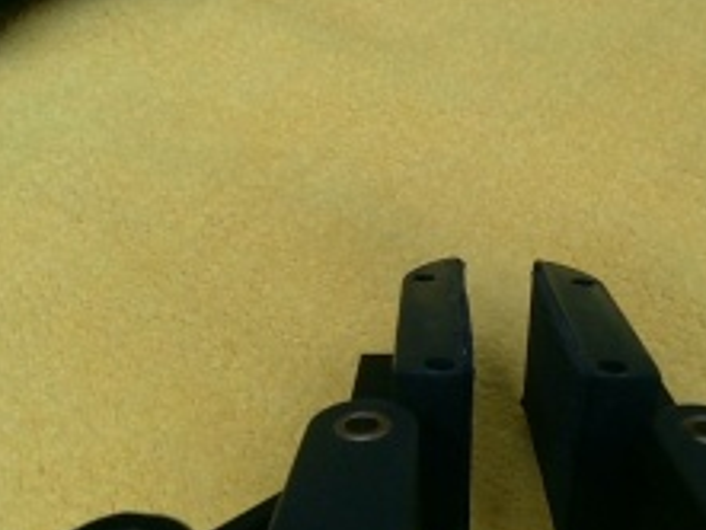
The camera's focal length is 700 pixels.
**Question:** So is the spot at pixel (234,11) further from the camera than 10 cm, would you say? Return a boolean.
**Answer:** true

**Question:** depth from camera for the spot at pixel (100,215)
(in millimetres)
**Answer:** 146 mm

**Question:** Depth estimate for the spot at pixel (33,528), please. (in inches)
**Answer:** 5 in

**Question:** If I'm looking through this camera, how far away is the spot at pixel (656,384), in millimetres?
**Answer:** 69 mm

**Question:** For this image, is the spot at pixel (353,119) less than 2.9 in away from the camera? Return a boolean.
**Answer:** false

